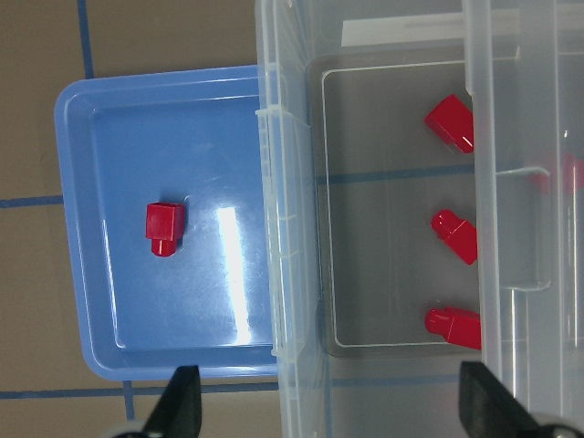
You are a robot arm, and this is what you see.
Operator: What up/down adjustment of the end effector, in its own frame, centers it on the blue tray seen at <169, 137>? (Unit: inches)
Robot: Move 5 inches up.
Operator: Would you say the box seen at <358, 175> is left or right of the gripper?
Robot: Hmm, right.
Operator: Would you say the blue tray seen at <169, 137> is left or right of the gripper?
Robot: Hmm, left.
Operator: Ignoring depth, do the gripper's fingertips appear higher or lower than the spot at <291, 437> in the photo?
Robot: The gripper's fingertips are higher in the photo.
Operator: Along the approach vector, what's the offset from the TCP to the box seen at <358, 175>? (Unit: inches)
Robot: Still 12 inches.
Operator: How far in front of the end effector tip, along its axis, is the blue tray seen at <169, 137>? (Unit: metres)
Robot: 0.33 metres in the pointing direction.
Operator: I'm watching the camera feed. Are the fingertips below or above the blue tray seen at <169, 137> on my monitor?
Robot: In the photo, the fingertips are below the blue tray seen at <169, 137>.
